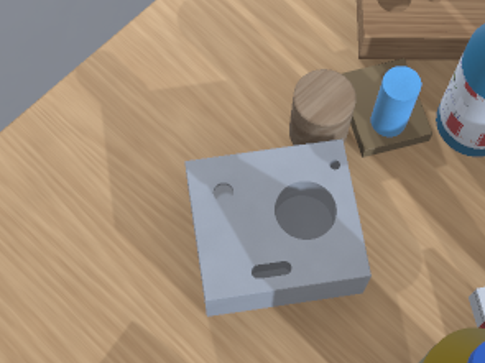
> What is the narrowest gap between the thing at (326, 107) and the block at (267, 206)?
5mm
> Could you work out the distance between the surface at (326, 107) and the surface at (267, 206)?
80mm
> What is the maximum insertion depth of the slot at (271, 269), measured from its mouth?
18mm
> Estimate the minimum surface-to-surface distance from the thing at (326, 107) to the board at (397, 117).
4mm
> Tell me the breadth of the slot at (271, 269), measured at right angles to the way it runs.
10mm
